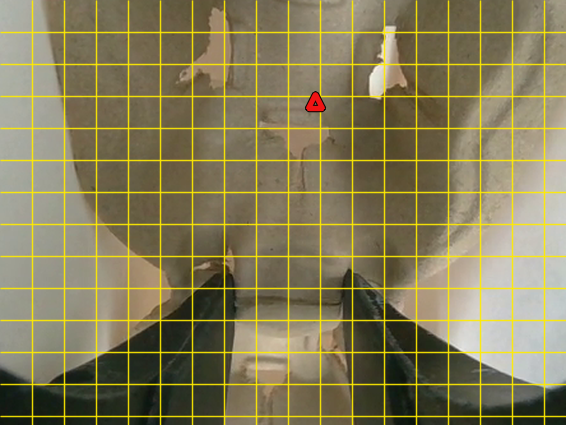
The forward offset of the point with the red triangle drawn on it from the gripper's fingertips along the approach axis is 3.7 centimetres.
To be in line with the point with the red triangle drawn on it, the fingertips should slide 0.8 centimetres right.
